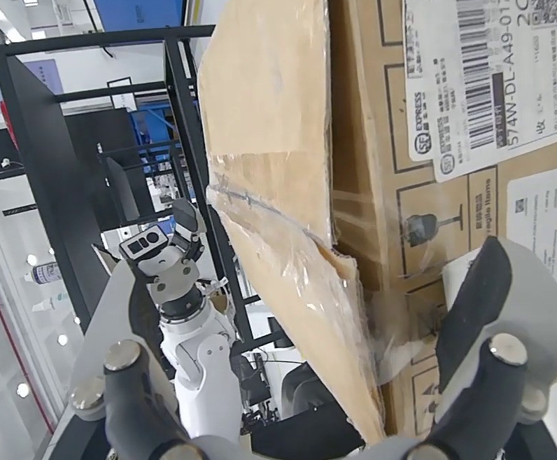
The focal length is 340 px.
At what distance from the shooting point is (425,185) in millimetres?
111

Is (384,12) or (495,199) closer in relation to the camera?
(384,12)

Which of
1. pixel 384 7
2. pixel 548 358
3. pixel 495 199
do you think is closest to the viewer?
pixel 548 358

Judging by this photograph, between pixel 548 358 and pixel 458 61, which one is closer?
pixel 548 358

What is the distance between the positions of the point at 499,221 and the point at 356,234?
2.37 inches

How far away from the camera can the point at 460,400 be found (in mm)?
67

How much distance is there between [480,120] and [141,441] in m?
0.132

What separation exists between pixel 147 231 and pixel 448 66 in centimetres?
50.3

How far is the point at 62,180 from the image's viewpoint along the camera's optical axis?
84.0 centimetres

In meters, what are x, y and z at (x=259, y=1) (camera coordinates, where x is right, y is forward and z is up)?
(-0.009, 0.141, 0.095)

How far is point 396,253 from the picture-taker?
0.372 feet

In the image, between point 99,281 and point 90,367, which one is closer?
point 90,367

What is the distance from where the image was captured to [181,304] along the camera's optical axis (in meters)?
0.485

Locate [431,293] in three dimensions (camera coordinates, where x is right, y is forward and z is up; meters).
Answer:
(0.056, 0.122, -0.025)

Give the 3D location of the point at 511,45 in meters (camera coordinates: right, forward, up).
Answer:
(0.083, 0.108, 0.066)

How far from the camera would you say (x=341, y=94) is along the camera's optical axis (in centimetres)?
10.5

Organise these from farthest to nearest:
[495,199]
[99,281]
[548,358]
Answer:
[99,281] → [495,199] → [548,358]

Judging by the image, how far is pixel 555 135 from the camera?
12.4 centimetres

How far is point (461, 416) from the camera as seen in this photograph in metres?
0.064

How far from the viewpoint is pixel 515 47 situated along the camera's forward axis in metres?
0.109

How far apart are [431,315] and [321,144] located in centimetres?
7.6

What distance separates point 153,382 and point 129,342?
1.3 cm

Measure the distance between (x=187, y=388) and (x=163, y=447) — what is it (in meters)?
0.530
